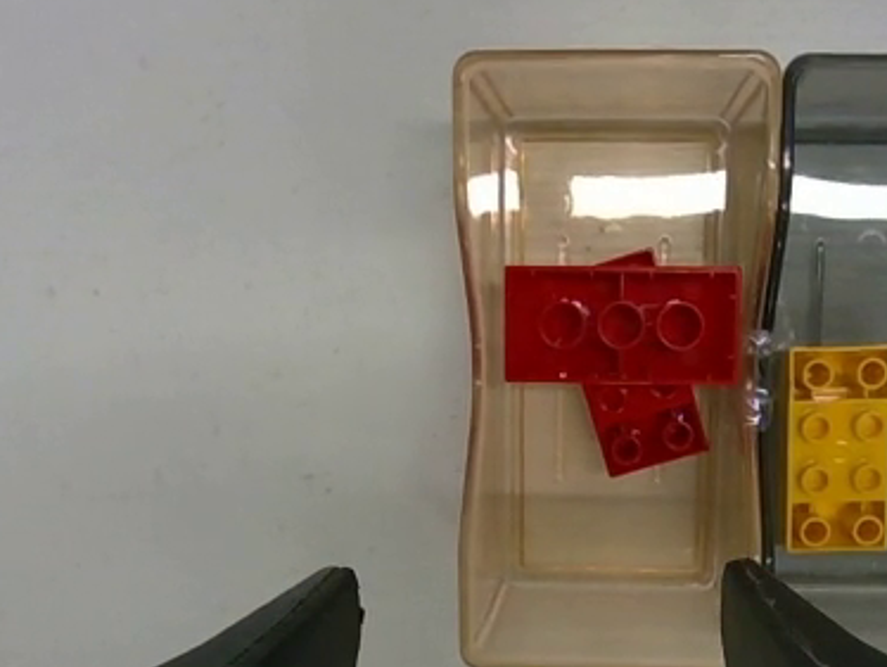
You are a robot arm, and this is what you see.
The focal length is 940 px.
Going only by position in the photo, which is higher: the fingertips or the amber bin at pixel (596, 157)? the amber bin at pixel (596, 157)
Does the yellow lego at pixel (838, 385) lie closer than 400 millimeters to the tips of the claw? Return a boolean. true
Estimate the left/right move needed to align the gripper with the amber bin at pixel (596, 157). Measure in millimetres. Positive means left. -14
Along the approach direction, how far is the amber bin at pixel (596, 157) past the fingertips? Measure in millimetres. 178
